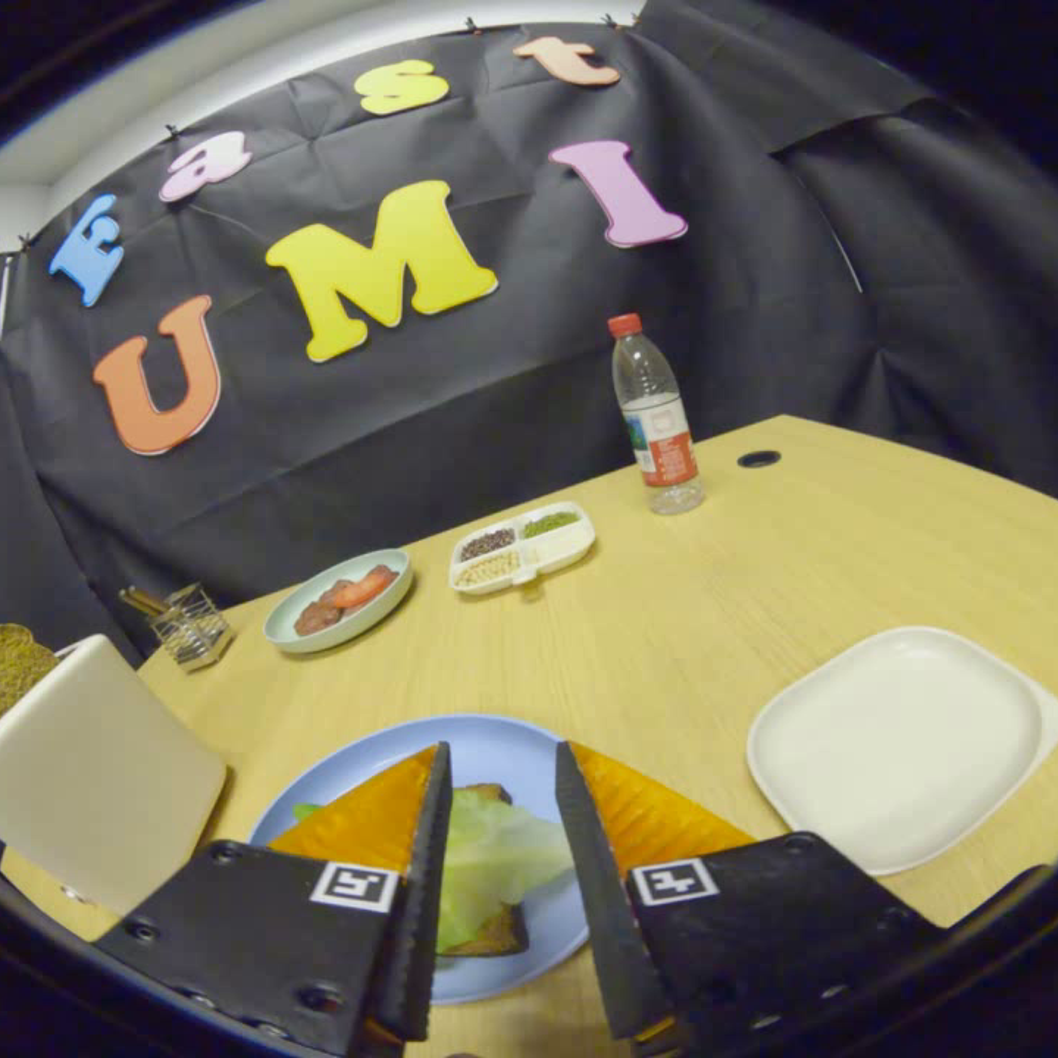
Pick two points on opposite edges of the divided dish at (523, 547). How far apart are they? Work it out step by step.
Physical span ≈ 17.0 cm
Edge pixels: (448, 576), (593, 523)
Span in the image = √((593 − 448)² + (576 − 523)²) = 154 px
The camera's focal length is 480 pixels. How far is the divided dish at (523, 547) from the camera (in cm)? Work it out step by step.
Distance = focal length × physical span / span in the image = 480 × 17.0 / 154 = 53.0 cm
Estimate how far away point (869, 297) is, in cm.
63.8
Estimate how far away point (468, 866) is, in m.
0.144
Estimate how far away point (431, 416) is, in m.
0.772
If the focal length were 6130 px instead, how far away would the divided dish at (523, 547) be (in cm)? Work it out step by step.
Distance = focal length × physical span / span in the image = 6130 × 17.0 / 154 = 676.7 cm
